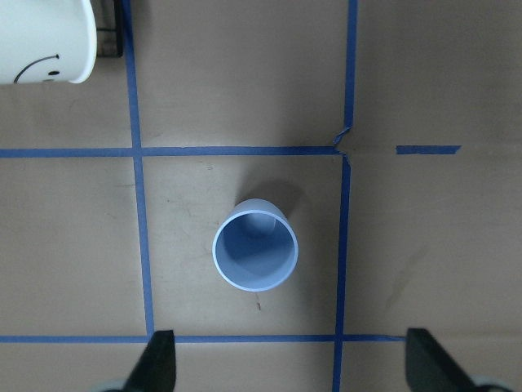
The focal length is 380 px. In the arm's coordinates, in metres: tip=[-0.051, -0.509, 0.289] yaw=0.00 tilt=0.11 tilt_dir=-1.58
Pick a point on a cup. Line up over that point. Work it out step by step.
Cup: at (254, 247)
Spot straight below the gripper: (276, 217)
Offset right in the image ≈ -0.022 m
Offset up in the image ≈ -0.057 m
Image right, in the arm's axes = (cos(yaw), sin(yaw)) = (cos(0.00), sin(0.00)) = (1.000, 0.000)
Image up, in the arm's axes = (-sin(yaw), cos(yaw)) = (0.000, 1.000)
Move = offset right × image right + offset up × image up = -0.022 × (1.000, 0.000) + (-0.057) × (0.000, 1.000) = (-0.022, -0.057) m
Target = tip + move = (-0.051, -0.509) + (-0.022, -0.057) = (-0.073, -0.566) m
Distance to move = √((-0.022)² + (-0.057)²) = 0.061 m
Lined up before moving (within 0.02 m)? 0.061 ≥ 0.02, so no
